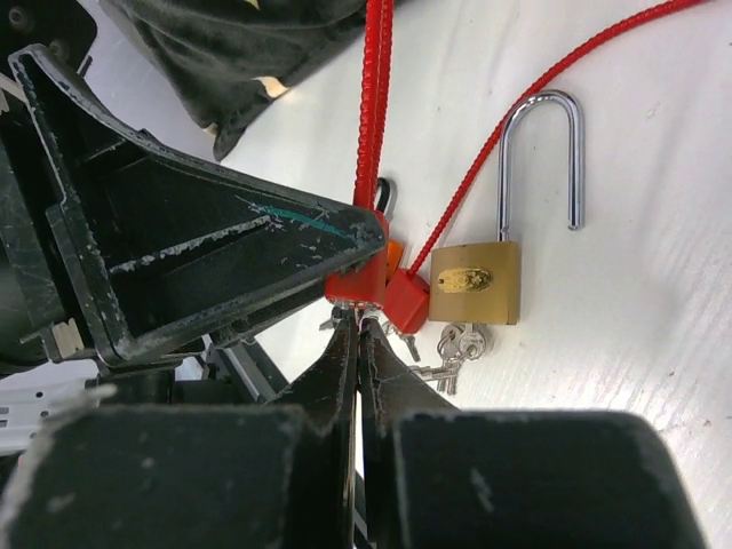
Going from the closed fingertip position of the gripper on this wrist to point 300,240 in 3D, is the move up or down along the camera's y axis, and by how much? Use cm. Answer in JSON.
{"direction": "up", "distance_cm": 2.8}

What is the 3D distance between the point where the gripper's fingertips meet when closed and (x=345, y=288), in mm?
16

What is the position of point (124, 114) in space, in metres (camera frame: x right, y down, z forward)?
(-0.339, -0.226, 0.620)

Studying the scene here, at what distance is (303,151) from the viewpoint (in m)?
0.461

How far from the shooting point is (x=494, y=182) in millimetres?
264

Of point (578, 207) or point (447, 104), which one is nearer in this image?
point (578, 207)

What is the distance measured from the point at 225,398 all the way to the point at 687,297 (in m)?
0.441

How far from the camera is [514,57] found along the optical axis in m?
0.262

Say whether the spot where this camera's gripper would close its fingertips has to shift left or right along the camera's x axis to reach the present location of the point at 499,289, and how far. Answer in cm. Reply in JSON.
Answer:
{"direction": "right", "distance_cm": 7.3}

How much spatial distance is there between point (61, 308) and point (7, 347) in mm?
41

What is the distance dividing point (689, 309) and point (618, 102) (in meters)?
0.102

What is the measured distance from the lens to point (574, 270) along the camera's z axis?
0.718 ft

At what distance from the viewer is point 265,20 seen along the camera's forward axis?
35.7 centimetres

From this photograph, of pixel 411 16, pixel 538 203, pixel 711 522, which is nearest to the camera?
pixel 711 522

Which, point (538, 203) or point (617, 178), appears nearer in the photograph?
point (617, 178)

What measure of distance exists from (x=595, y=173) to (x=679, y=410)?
0.112 meters

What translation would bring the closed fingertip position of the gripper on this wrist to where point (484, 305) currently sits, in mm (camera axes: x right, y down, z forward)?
(66, -1, 92)

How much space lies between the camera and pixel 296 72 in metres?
0.458

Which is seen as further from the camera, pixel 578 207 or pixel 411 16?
pixel 411 16

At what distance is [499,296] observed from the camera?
0.237 metres

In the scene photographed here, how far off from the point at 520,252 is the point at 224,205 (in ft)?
0.547

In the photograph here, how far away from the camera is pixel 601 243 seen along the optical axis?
210 millimetres

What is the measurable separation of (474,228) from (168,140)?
21.99 inches

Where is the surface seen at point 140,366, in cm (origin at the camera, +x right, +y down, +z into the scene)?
(-7.3, 2.9, 14.4)

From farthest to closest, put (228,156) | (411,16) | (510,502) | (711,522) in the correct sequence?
(228,156), (411,16), (711,522), (510,502)

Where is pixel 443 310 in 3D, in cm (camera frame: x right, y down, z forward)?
(4.6, 2.0, 26.5)

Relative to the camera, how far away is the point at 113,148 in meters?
0.132
